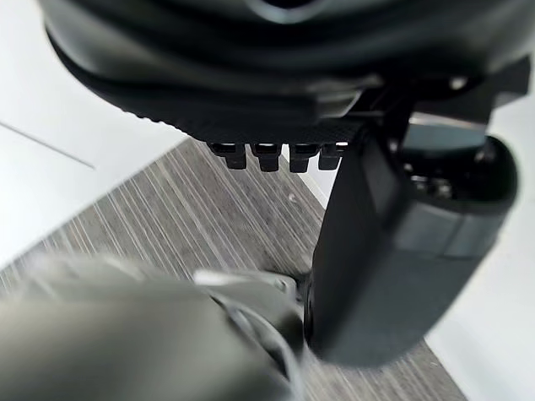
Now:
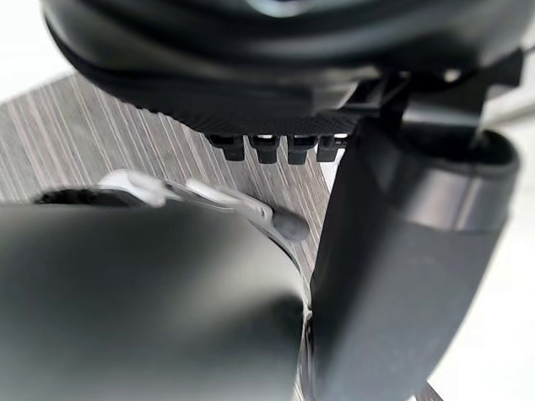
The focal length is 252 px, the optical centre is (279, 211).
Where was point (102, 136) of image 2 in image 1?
[116, 240]
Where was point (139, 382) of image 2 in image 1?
out of view
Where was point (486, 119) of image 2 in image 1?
hidden
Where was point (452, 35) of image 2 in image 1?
on the gripper
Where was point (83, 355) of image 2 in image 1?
out of view
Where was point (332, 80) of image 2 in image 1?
moved
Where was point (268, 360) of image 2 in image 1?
out of view
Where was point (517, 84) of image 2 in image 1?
on the gripper
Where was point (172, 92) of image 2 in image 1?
on the gripper
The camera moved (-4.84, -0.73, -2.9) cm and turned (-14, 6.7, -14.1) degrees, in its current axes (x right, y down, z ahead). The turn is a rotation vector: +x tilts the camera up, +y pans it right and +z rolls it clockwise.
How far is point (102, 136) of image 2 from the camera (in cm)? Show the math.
Same point in image 1: (116, 240)
Lens distortion: small
Without the rotation = (116, 240) rotated by (14, -6.7, 14.1) degrees = (72, 129)
Parallax in x = 72 - 102 = -30 px
Pixels from centre = 72 - 279 = -207 px
Depth = (focal length * move right - pixels from centre * move ahead) / parallax = (252 * (-4.84) - (-207) * (-2.9)) / (-30) = (-1219.68 - 600.3) / (-30) = -1819.98 / (-30) = 60.7 cm
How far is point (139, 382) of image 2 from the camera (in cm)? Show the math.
Same point in image 1: out of view, so can't triangulate
Estimated depth: about 4.8 cm
